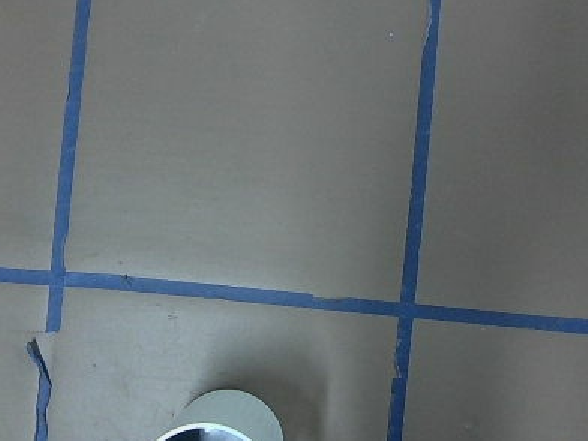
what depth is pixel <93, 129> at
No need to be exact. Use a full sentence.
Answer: Looking through the camera, pixel <93, 129> is about 48 centimeters away.
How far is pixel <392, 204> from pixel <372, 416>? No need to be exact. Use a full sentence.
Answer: Taking depth into account, pixel <392, 204> and pixel <372, 416> are 14 centimeters apart.
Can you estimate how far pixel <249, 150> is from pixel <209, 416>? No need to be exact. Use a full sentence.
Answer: The distance of pixel <209, 416> from pixel <249, 150> is about 18 centimeters.
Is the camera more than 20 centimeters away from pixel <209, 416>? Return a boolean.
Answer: True
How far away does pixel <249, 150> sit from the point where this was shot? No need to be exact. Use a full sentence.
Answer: Along the camera's viewing axis, pixel <249, 150> is 48 centimeters out.
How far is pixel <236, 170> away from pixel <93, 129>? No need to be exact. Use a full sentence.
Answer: The estimated distance from pixel <93, 129> to pixel <236, 170> is 10 centimeters.
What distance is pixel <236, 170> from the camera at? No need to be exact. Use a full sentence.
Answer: Pixel <236, 170> appears at a camera distance of 48 centimeters.
